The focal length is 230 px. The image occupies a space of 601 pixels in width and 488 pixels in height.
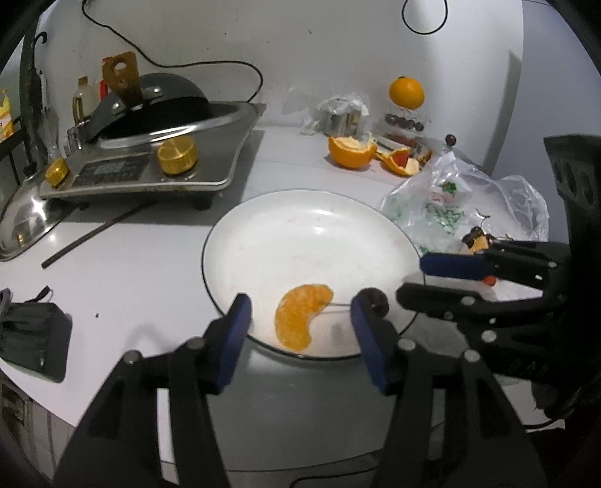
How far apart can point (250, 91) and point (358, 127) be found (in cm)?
31.2

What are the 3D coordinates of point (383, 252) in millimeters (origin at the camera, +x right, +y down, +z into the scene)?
(84, 11, 217)

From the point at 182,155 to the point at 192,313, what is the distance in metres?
0.137

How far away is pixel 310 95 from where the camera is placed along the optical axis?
0.556 meters

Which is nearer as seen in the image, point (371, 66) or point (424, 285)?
point (424, 285)

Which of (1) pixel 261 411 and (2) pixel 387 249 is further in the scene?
(2) pixel 387 249

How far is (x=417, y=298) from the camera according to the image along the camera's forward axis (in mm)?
122

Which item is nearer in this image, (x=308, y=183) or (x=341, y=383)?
(x=341, y=383)

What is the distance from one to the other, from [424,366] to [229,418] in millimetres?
118

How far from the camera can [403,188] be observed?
0.254 metres

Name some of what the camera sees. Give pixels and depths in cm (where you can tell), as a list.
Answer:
- steel lid (23,222)
- dark cherry (378,300): 15.7 cm
- dark wok (164,118): 27.3 cm
- white plate (312,240): 23.0 cm
- orange segment (301,317): 14.7 cm

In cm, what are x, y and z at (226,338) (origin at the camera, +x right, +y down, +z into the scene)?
(-2.8, 3.7, 8.0)

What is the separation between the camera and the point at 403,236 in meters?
0.207

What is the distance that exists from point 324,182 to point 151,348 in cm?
31.4

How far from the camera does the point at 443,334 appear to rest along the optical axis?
16.2 cm

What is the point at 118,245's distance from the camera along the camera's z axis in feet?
0.664

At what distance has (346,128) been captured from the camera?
53.6 centimetres

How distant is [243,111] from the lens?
337 millimetres
